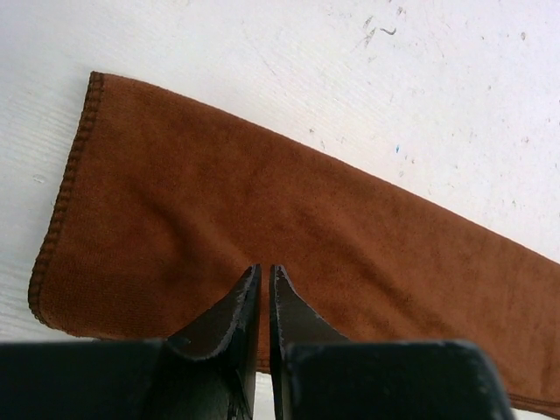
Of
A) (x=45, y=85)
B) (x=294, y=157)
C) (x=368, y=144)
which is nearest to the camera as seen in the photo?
(x=45, y=85)

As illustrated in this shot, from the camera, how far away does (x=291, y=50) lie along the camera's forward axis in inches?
8.68

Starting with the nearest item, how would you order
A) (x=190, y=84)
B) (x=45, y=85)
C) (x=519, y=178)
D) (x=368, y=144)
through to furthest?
(x=45, y=85), (x=190, y=84), (x=368, y=144), (x=519, y=178)

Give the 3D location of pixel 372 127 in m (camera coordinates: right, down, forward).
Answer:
(0.064, -0.063, 0.251)

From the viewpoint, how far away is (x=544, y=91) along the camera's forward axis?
1.174ft

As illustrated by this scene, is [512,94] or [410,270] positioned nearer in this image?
[410,270]

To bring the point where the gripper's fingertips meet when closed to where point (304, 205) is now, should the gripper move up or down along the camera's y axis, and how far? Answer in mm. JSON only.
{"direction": "up", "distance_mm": 29}

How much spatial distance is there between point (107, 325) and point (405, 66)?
0.885 feet

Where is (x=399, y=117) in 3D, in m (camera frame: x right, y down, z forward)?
(0.088, -0.074, 0.263)

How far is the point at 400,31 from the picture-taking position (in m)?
0.265

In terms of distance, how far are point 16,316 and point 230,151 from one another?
13.0 centimetres

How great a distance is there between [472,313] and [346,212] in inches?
6.22

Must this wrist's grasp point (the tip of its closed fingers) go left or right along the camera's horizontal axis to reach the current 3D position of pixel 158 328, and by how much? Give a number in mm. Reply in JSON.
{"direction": "left", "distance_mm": 58}

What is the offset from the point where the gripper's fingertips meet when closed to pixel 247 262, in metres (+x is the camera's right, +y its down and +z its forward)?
(-0.014, 0.005, 0.053)

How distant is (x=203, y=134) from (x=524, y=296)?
0.334 metres

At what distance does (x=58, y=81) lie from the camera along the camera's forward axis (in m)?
0.162

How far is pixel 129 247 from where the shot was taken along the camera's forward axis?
0.566 feet

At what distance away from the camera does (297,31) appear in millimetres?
223

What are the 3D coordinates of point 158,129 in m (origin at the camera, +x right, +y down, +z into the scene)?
(-0.067, -0.044, 0.179)

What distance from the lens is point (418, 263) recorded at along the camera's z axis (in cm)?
26.4

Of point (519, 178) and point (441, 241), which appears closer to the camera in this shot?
point (441, 241)

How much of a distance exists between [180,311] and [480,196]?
27.3 cm

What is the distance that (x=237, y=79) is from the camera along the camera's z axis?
0.204 meters

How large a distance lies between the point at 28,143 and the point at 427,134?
0.873 feet

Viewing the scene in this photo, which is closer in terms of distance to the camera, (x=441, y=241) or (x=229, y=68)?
(x=229, y=68)

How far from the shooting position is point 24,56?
0.513ft

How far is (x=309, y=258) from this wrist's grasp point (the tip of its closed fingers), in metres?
0.075
